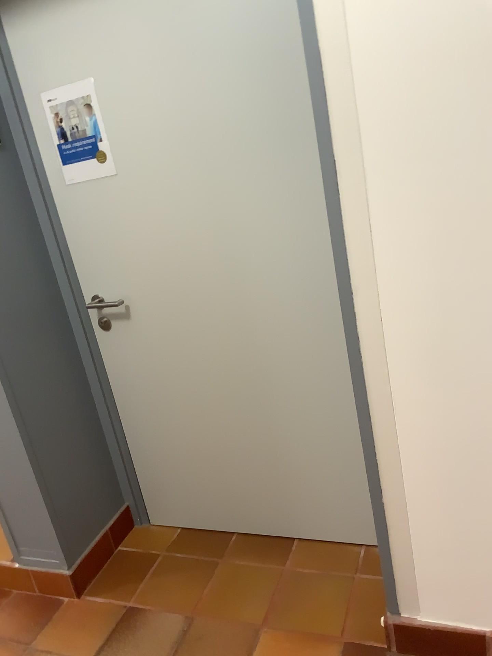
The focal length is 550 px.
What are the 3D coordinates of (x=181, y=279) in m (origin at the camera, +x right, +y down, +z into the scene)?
(-0.21, -0.14, 1.85)

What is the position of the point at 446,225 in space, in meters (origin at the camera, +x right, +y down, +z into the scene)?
(0.42, -0.20, 1.13)

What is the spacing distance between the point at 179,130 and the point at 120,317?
708mm

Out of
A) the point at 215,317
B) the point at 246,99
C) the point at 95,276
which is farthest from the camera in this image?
the point at 95,276

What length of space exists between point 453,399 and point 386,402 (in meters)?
0.15

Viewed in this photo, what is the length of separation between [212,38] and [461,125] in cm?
81

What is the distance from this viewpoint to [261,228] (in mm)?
1686

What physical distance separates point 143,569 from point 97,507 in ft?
0.98

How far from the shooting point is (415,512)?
1392 mm

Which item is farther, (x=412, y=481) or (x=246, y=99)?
(x=246, y=99)

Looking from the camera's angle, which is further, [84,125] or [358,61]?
[84,125]

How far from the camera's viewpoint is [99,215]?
73.8 inches

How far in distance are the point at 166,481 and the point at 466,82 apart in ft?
5.81

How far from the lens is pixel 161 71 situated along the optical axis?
1.62 meters

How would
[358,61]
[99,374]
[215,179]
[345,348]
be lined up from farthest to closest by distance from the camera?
[99,374], [215,179], [345,348], [358,61]

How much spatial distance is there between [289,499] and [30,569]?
101 cm

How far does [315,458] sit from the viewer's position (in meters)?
1.91

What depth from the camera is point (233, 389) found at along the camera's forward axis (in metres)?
1.93

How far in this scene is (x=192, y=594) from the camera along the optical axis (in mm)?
1898

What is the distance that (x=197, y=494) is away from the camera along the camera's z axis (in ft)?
7.13

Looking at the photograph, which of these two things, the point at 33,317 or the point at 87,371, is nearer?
the point at 33,317

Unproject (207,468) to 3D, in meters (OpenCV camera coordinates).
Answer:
(-0.14, 0.57, 2.11)

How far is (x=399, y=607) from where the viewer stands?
5.03 feet
